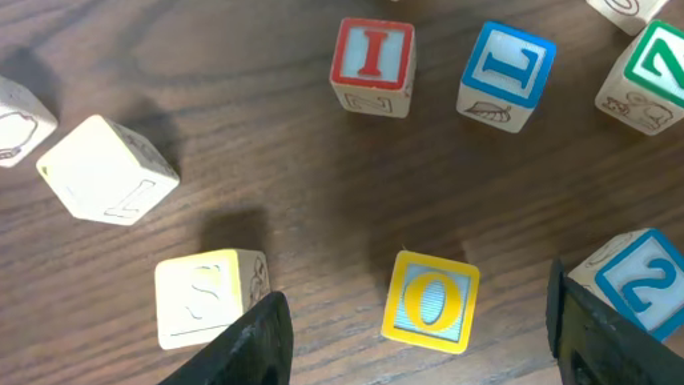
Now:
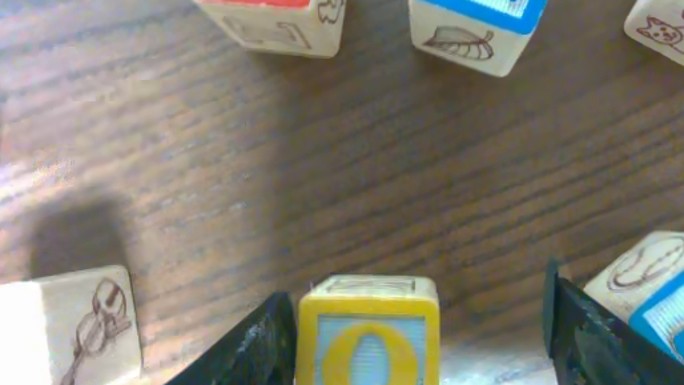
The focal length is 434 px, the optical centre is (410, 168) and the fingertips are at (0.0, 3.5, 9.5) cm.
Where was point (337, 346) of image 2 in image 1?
[415, 284]
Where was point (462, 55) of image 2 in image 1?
[490, 118]
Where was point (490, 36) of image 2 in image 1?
[509, 108]
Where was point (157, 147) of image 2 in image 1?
[286, 174]
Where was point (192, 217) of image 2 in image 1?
[309, 222]
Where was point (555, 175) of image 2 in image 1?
[551, 198]
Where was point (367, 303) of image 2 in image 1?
[438, 261]
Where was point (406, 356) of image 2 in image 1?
[456, 297]
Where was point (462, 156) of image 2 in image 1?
[488, 185]
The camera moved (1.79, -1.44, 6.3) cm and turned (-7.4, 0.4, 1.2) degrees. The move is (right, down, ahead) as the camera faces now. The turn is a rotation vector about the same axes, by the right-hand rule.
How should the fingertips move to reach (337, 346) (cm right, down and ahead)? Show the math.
Match in image 1: (415, 284)
Lens distortion: small
With the camera's turn undone = (415, 284) rotated by (7.4, -0.4, -1.2) degrees = (414, 226)
Disparity in y = 226 − 346 = -120 px
Pixels from centre = 226 − 168 = 58 px
Depth = (focal length × move down − pixels from centre × move ahead) ÷ disparity = (434 × (-1.44) − 58 × 6.3) ÷ (-120) = (-624.96 − 365.4) ÷ (-120) = -990.36 ÷ (-120) = 8.3 cm
Right of the camera = (x − centre x) × depth ÷ focal length = (337 − 410) × 8.3 ÷ 434 = -1.4 cm
Down from the camera = (y − centre y) × depth ÷ focal length = (346 − 168) × 8.3 ÷ 434 = 3.4 cm
Offset = (right, down, depth) − fingertips = (-1.4, 3.4, 8.3) − (0.0, 3.5, 9.5) = (-1.4, -0.1, -1.2) cm
Between the fingers? yes
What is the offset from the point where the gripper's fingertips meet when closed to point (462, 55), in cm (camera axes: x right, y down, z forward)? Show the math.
Match in image 1: (490, 118)
Lens distortion: small
With the camera's turn undone = (490, 118) rotated by (7.4, -0.4, -1.2) degrees = (487, 58)
Disparity in x = 487 − 462 = 25 px
Pixels from centre = 487 − 410 = 77 px
Depth = (focal length × move right − pixels from centre × move ahead) ÷ disparity = (434 × 1.79 − 77 × 6.3) ÷ 25 = (776.86 − 485.1) ÷ 25 = 291.76 ÷ 25 = 11.7 cm
Right of the camera = (x − centre x) × depth ÷ focal length = (462 − 410) × 11.7 ÷ 434 = 1.4 cm
Down from the camera = (y − centre y) × depth ÷ focal length = (55 − 168) × 11.7 ÷ 434 = -3.0 cm
Offset = (right, down, depth) − fingertips = (1.4, -3.0, 11.7) − (0.0, 3.5, 9.5) = (1.4, -6.5, 2.2) cm
Between the fingers? no
